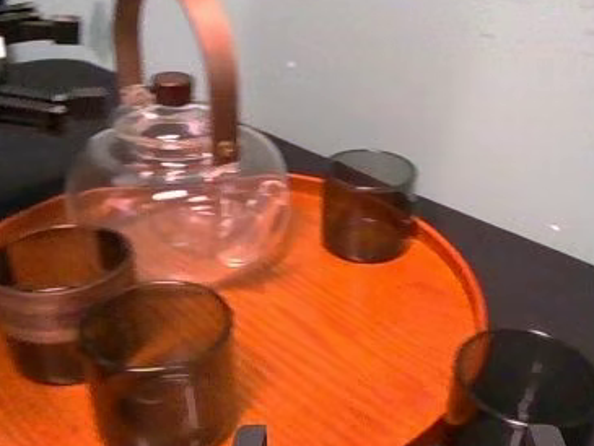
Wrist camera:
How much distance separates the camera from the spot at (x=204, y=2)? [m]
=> Roughly 0.355 meters
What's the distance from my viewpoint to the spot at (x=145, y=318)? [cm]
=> Roughly 32.7 centimeters
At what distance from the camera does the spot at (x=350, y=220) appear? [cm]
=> Roughly 43.4 centimeters
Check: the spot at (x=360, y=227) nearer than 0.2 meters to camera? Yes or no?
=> No
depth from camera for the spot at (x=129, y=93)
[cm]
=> Roughly 44.7 centimeters
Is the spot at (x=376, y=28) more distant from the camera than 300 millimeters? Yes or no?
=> Yes
